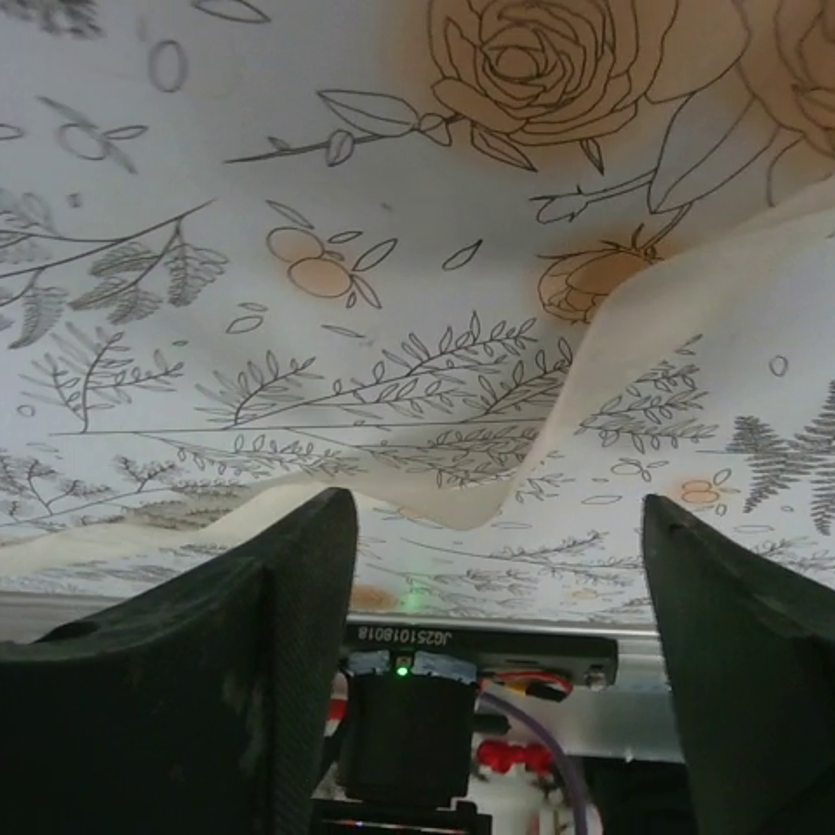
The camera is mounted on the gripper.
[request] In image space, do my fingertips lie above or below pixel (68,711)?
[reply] above
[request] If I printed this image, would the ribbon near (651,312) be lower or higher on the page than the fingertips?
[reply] higher
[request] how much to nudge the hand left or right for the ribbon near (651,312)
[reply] 25 millimeters to the right
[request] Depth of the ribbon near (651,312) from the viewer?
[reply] approx. 113 millimeters
